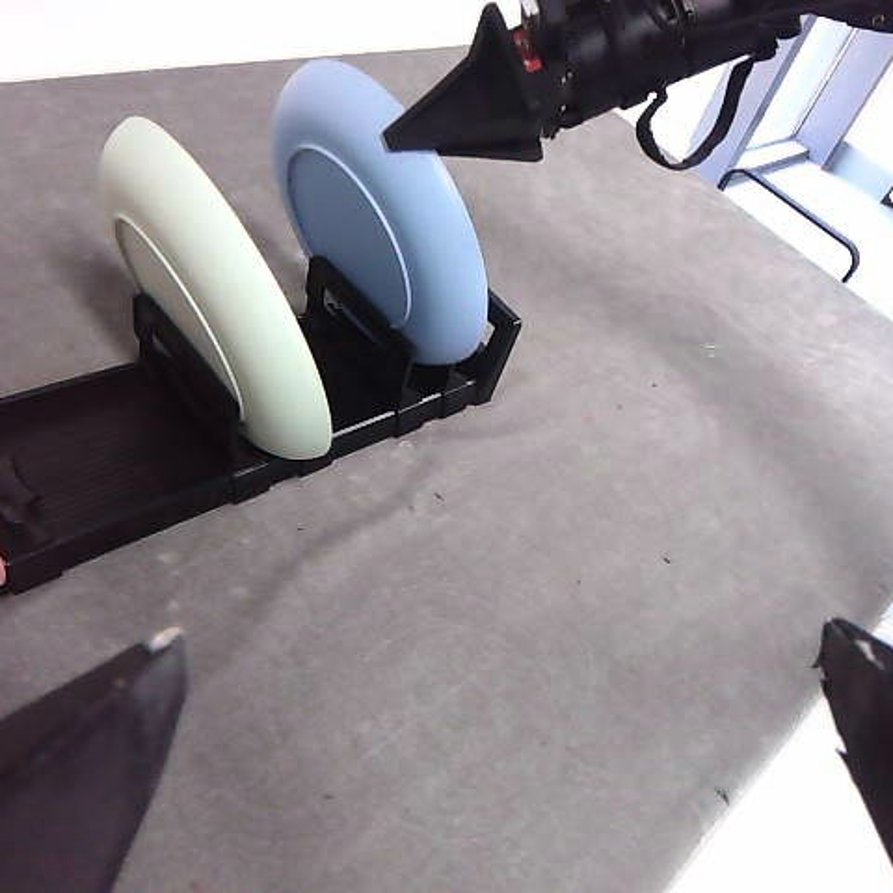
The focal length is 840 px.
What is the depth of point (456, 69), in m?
0.424
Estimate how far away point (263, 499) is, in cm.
51.3
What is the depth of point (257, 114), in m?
0.807
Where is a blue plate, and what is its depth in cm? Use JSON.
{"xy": [382, 213], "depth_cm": 46.0}
